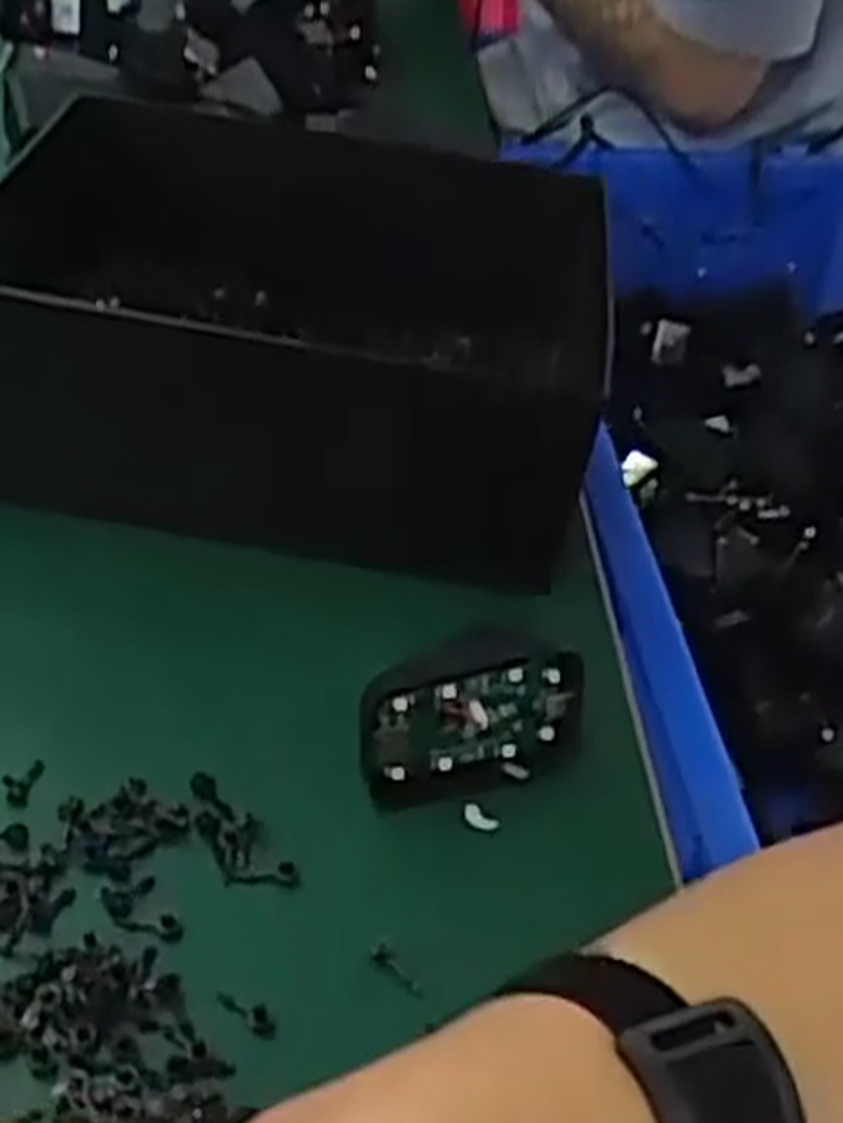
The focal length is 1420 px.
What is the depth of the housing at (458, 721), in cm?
44.2
